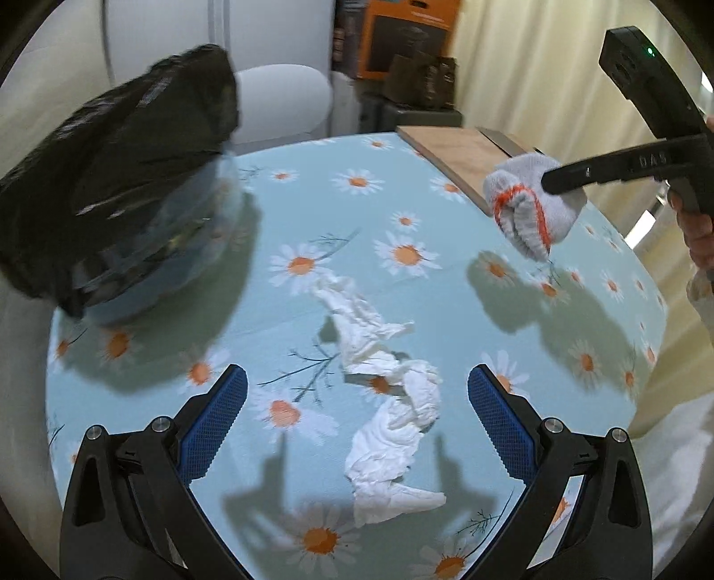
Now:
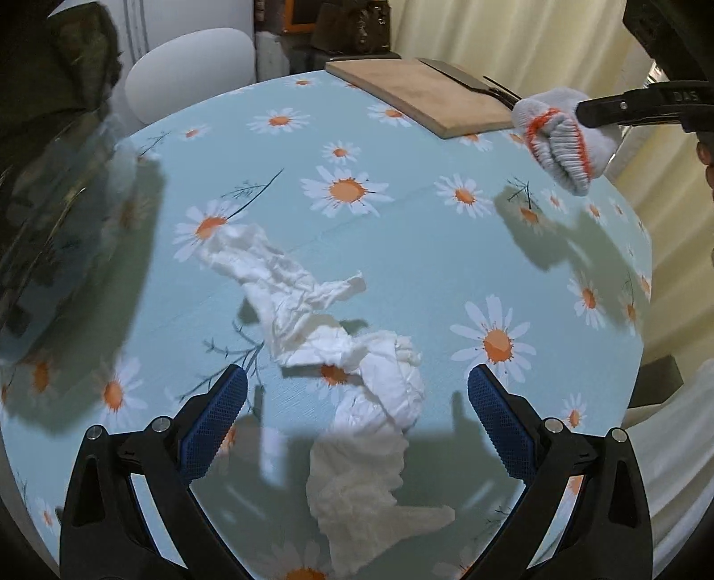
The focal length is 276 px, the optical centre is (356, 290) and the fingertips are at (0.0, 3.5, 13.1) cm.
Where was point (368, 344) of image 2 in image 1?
[409, 365]
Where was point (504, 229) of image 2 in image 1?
[524, 299]
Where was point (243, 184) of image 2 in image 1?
[328, 235]
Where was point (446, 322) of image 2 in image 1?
[464, 364]
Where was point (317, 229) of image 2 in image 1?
[381, 282]
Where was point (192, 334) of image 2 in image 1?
[278, 341]
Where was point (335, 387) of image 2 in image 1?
[379, 395]
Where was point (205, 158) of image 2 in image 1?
[296, 204]
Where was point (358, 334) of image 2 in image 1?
[402, 361]
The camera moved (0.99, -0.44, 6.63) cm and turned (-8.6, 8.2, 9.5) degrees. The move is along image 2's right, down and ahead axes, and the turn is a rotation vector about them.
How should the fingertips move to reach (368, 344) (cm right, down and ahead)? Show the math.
In image 1: (409, 365)
Lens distortion: too large to triangulate
Estimated depth: about 11.7 cm
Right of the camera = (x - centre x) * depth / focal length = (368 - 356) * 11.7 / 276 = 0.5 cm
Down from the camera = (y - centre y) * depth / focal length = (344 - 290) * 11.7 / 276 = 2.3 cm
From the fingertips = (right, down, depth) - fingertips = (0.5, 2.3, 11.7) - (0.0, 3.5, 13.1) = (0.5, -1.2, -1.4) cm
If I closed now, would that point be between the fingertips? maybe
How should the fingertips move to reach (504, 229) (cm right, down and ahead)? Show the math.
In image 1: (524, 299)
Lens distortion: too large to triangulate
Estimated depth: about 20.7 cm
Right of the camera: about 12.5 cm
Down from the camera: about -5.2 cm
From the fingertips = (right, down, depth) - fingertips = (12.5, -5.2, 20.7) - (0.0, 3.5, 13.1) = (12.5, -8.7, 7.6) cm
If I closed now, would that point be between the fingertips? no
